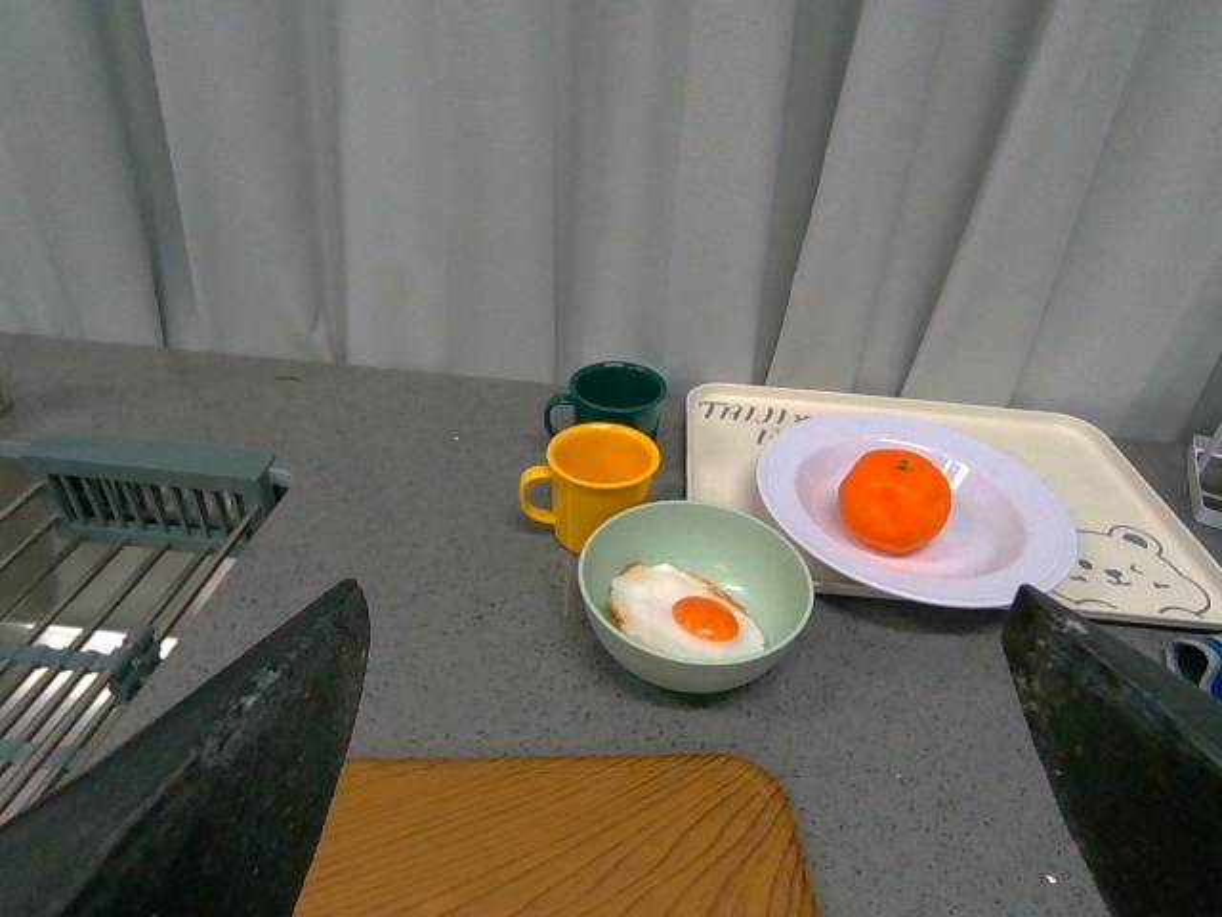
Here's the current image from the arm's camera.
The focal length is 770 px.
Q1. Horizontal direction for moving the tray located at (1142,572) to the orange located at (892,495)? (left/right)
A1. left

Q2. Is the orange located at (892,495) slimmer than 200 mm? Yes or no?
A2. yes

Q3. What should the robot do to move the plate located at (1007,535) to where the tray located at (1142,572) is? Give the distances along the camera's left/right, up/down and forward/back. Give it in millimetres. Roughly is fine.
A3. 98 to the right; 26 down; 7 back

